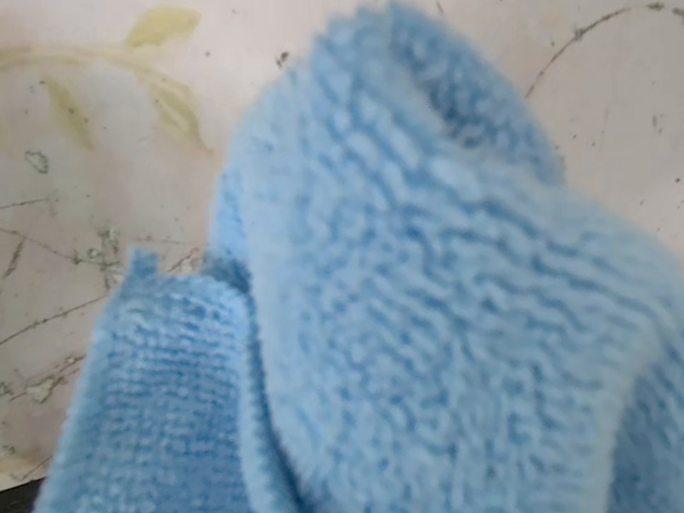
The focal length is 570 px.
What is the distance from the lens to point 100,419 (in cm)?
8.2

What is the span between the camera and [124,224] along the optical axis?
0.751ft

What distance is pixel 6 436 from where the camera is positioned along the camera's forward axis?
0.904 feet

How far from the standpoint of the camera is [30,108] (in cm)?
23.6

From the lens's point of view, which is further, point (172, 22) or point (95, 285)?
point (95, 285)

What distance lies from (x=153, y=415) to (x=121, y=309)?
14 mm

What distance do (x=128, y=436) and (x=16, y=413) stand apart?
0.732 ft

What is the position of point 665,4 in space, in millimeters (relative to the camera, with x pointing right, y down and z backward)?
(87, -63, -145)

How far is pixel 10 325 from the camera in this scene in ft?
0.86

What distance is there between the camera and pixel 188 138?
0.21 metres

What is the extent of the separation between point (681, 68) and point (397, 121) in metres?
0.12

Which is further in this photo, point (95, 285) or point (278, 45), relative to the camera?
point (95, 285)

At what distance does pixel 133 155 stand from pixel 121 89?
20 mm

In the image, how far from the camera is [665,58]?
0.15 metres

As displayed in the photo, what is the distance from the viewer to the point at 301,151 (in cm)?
6.6

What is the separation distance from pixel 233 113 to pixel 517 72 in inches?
3.69

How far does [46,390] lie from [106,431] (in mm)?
204

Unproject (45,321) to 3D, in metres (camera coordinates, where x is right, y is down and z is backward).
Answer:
(-0.114, 0.026, -0.253)

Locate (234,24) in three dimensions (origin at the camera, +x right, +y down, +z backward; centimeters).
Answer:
(-3.1, -6.7, -19.7)

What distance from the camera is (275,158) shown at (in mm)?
67
